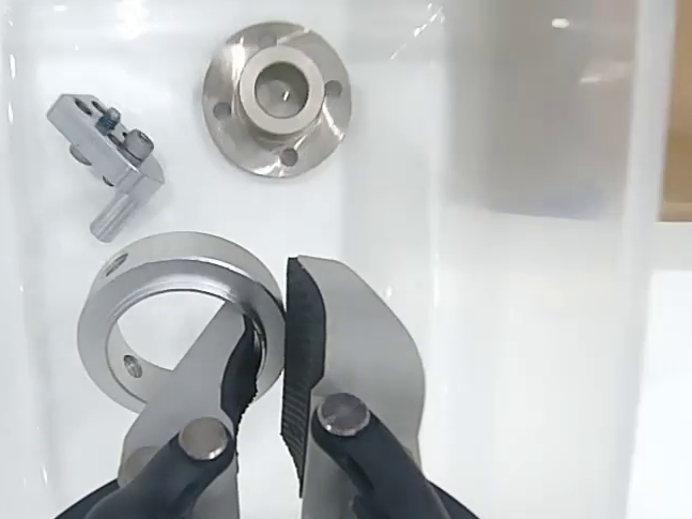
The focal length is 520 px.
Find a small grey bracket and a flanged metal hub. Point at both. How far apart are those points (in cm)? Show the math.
Small grey bracket: at (106, 152), depth ≈ 17.8 cm
Flanged metal hub: at (274, 97), depth ≈ 18.5 cm
Offset across the image ≈ 6.2 cm
Depth offset = 18.5 - 17.8 = 0.7 cm
Total distance = sqrt(offset across the image^2 + depth offset^2) = sqrt(6.2^2 + 0.7^2) = 6.2 cm
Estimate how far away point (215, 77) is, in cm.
19.0
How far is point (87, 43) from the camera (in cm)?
19.2
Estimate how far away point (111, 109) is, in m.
0.179
